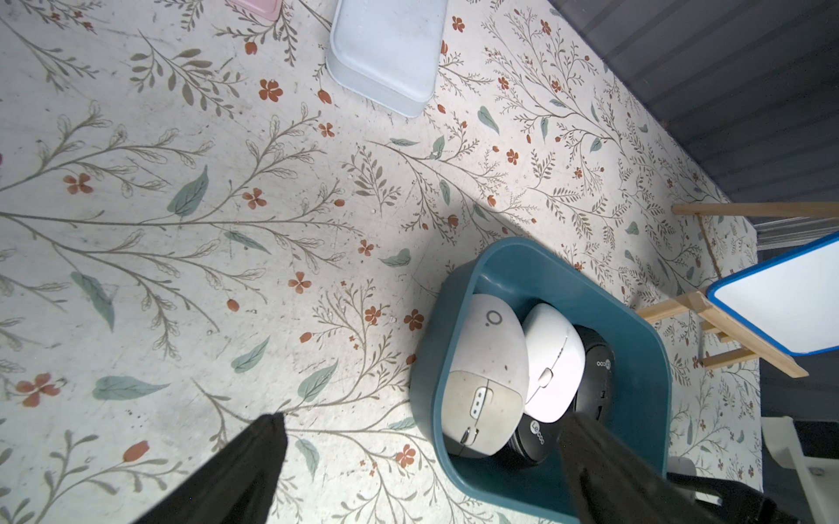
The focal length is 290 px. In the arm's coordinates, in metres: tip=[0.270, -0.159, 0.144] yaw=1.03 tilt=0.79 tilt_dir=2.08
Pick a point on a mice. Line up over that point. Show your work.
Mice: at (592, 402)
Going straight down, the gripper lands at: (336, 370)
Error right in the image ≈ 0.239 m
Error up in the image ≈ -0.038 m
Image right, in the arm's axes = (cos(yaw), sin(yaw)) = (cos(1.03), sin(1.03)) = (0.515, 0.857)
Image up, in the arm's axes = (-sin(yaw), cos(yaw)) = (-0.857, 0.515)
Move = error right × image right + error up × image up = 0.239 × (0.515, 0.857) + (-0.038) × (-0.857, 0.515) = (0.156, 0.185) m
New position = tip + move = (0.270, -0.159) + (0.156, 0.185) = (0.426, 0.026) m
Length of the move = √(0.156² + 0.185²) = 0.242 m
Lined up before the move (within 0.02 m)? 0.242 ≥ 0.02, so no
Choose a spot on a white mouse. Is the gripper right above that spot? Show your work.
White mouse: at (487, 380)
Going straight down, the gripper lands at: (336, 370)
Error right in the image ≈ 0.081 m
Error up in the image ≈ -0.003 m
Image right, in the arm's axes = (cos(yaw), sin(yaw)) = (cos(1.03), sin(1.03)) = (0.515, 0.857)
Image up, in the arm's axes = (-sin(yaw), cos(yaw)) = (-0.857, 0.515)
Move = error right × image right + error up × image up = 0.081 × (0.515, 0.857) + (-0.003) × (-0.857, 0.515) = (0.044, 0.068) m
New position = tip + move = (0.270, -0.159) + (0.044, 0.068) = (0.314, -0.091) m
Length of the move = √(0.044² + 0.068²) = 0.081 m
Lined up (within 0.02 m)? 0.081 ≥ 0.02, so no
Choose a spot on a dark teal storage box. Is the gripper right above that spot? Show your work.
Dark teal storage box: at (517, 271)
Going straight down, the gripper lands at: (336, 370)
Error right in the image ≈ 0.147 m
Error up in the image ≈ 0.074 m
Image right, in the arm's axes = (cos(yaw), sin(yaw)) = (cos(1.03), sin(1.03)) = (0.515, 0.857)
Image up, in the arm's axes = (-sin(yaw), cos(yaw)) = (-0.857, 0.515)
Move = error right × image right + error up × image up = 0.147 × (0.515, 0.857) + 0.074 × (-0.857, 0.515) = (0.012, 0.164) m
New position = tip + move = (0.270, -0.159) + (0.012, 0.164) = (0.282, 0.005) m
Length of the move = √(0.012² + 0.164²) = 0.164 m
Lined up (within 0.02 m)? 0.164 ≥ 0.02, so no
